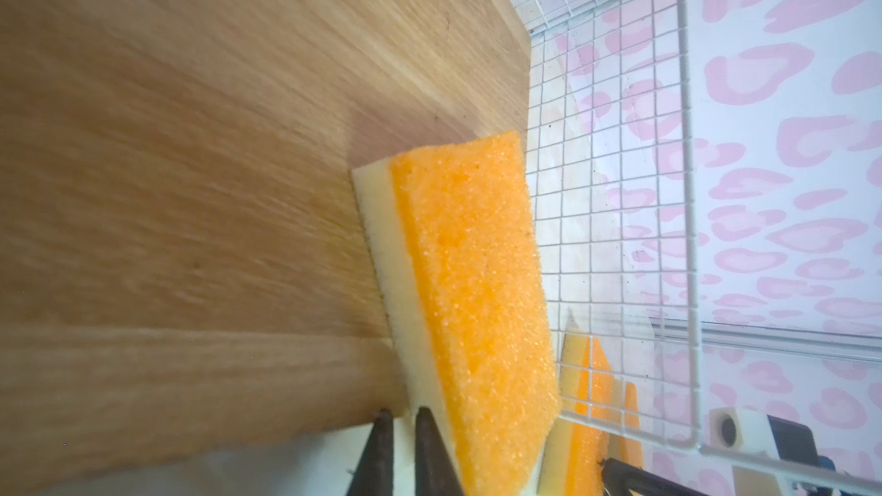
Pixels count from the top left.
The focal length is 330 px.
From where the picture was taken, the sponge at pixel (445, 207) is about 4 in away.
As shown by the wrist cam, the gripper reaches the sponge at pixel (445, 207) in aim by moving up.
